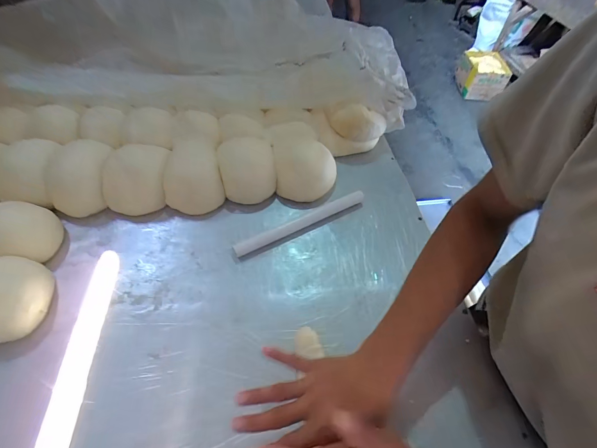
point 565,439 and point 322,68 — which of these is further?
point 322,68

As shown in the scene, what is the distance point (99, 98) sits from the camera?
23.12 inches

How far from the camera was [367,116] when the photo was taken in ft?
2.038

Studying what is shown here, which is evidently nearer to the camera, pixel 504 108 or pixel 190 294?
pixel 504 108

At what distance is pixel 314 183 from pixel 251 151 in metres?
0.141

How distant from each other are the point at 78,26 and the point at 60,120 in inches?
11.90

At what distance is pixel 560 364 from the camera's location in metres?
0.251

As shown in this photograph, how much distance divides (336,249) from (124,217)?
380 millimetres

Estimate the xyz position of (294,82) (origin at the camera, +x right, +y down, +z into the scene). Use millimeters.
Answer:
(-10, -311, 658)

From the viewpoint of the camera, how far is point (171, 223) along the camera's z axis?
0.529 meters

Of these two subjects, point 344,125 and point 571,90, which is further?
point 344,125

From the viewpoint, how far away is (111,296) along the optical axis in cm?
44.8

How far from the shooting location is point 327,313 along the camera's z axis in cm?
44.4

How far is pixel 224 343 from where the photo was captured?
1.359 feet

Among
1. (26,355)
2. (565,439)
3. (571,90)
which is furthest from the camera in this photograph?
(26,355)

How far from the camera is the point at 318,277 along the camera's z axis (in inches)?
18.96

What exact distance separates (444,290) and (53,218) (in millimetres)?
598

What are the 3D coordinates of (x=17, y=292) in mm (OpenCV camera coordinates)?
(-384, 94, 410)

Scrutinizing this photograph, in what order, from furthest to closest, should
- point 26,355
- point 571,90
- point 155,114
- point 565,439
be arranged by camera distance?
point 155,114
point 26,355
point 565,439
point 571,90

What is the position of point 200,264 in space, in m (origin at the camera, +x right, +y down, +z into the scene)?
(-0.161, 0.066, 0.492)

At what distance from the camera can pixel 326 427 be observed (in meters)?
0.282

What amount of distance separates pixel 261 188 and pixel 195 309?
0.241 m

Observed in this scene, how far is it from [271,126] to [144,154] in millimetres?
245
